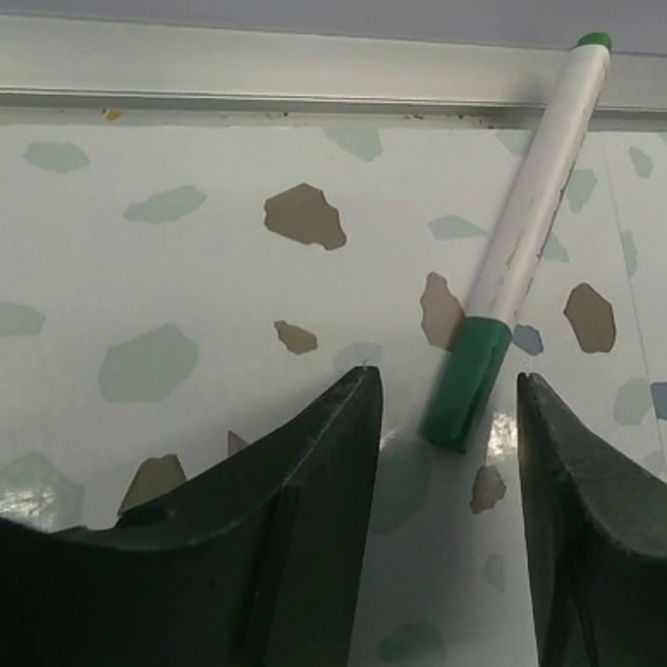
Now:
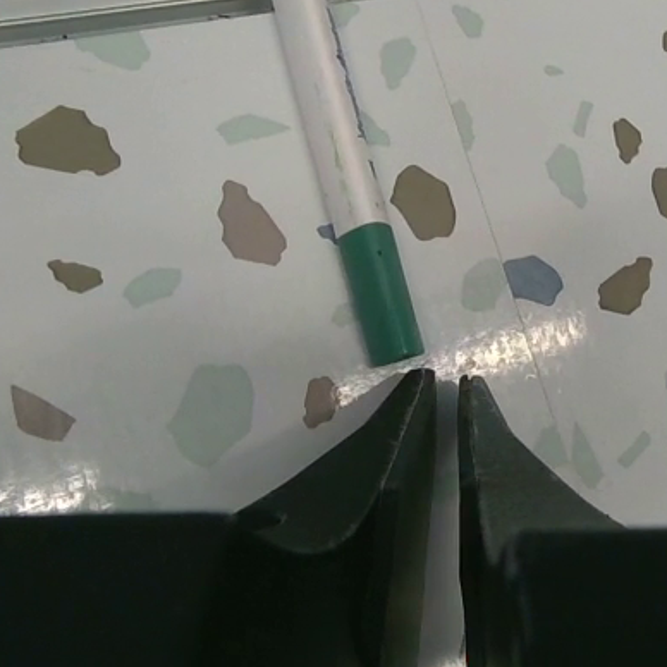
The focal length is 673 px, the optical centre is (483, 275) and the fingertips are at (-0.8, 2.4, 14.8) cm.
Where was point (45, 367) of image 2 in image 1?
[258, 418]
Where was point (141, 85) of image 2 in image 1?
[372, 175]
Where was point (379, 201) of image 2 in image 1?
[554, 311]
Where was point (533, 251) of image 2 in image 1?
out of view
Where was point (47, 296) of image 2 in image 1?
[269, 353]
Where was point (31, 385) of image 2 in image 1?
[245, 434]
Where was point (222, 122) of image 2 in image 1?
[433, 220]
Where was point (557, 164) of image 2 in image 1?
out of view
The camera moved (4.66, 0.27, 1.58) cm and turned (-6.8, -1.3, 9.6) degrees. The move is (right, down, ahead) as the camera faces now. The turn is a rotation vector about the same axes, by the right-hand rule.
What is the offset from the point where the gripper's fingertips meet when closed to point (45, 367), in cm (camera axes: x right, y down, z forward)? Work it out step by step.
In image 1: (258, 418)
Lens distortion: small
Without the rotation = (258, 418) rotated by (6.8, 1.3, -9.6) degrees = (299, 369)
Shift in x = 299 - 45 = 254 px
Pixels from centre = 299 - 483 = -184 px
Depth = (focal length × move right - pixels from centre × move ahead) / shift = (673 × 4.66 - (-184) × 1.58) / 254 = (3136.18 - (-290.72)) / 254 = 3426.9 / 254 = 13.5 cm
Right of the camera = (x - centre x) × depth / focal length = (45 - 483) × 13.5 / 673 = -8.8 cm
Down from the camera = (y - centre y) × depth / focal length = (367 - 275) × 13.5 / 673 = 1.8 cm
Offset = (right, down, depth) - fingertips = (-8.8, 1.8, 13.5) - (-0.8, 2.4, 14.8) = (-8.0, -0.6, -1.3) cm
Would closing now pinch that exact spot? no
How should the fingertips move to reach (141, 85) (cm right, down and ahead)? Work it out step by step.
In image 1: (372, 175)
Lens distortion: small
Without the rotation = (372, 175) rotated by (6.8, 1.3, -9.6) degrees = (363, 112)
Shift in x = 363 - 141 = 222 px
Pixels from centre = 363 - 483 = -120 px
Depth = (focal length × move right - pixels from centre × move ahead) / shift = (673 × 4.66 - (-120) × 1.58) / 222 = (3136.18 - (-189.6)) / 222 = 3325.78 / 222 = 15.0 cm
Right of the camera = (x - centre x) × depth / focal length = (141 - 483) × 15.0 / 673 = -7.6 cm
Down from the camera = (y - centre y) × depth / focal length = (85 - 275) × 15.0 / 673 = -4.2 cm
Offset = (right, down, depth) - fingertips = (-7.6, -4.2, 15.0) - (-0.8, 2.4, 14.8) = (-6.8, -6.6, 0.2) cm
Would closing now pinch that exact spot? no
